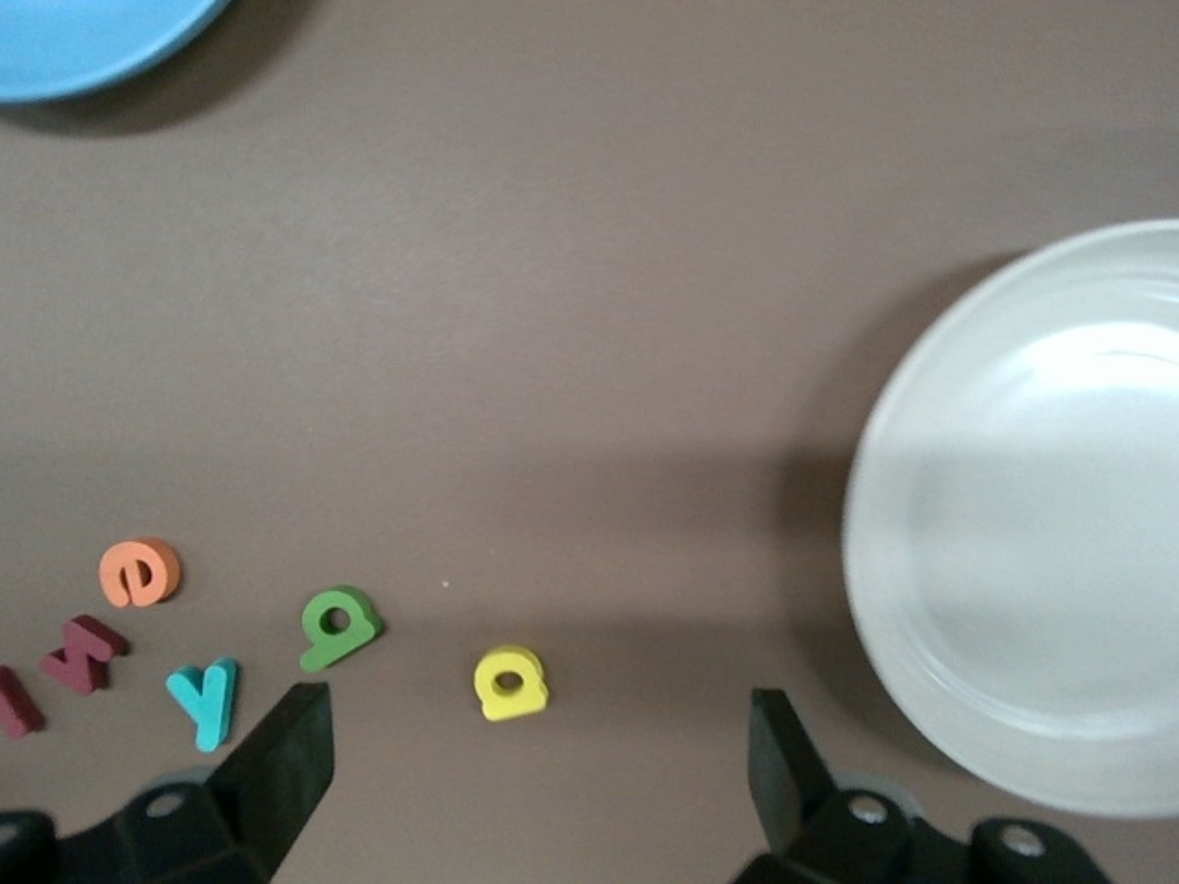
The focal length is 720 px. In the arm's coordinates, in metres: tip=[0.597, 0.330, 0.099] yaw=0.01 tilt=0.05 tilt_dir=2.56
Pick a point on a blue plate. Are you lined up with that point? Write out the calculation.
Blue plate: at (63, 46)
Going straight down, the gripper lands at: (573, 580)
Error right in the picture ≈ -0.165 m
Error up in the picture ≈ 0.188 m
Picture right, in the arm's axes = (cos(yaw), sin(yaw)) = (cos(0.01), sin(0.01)) = (1.000, 0.010)
Picture up, in the arm's axes = (-sin(yaw), cos(yaw)) = (-0.010, 1.000)
Move = error right × picture right + error up × picture up = -0.165 × (1.000, 0.010) + 0.188 × (-0.010, 1.000) = (-0.167, 0.186) m
New position = tip + move = (0.597, 0.330) + (-0.167, 0.186) = (0.430, 0.516) m
Distance to move = √((-0.167)² + 0.186²) = 0.250 m
Lined up (within 0.02 m)? 0.250 ≥ 0.02, so no
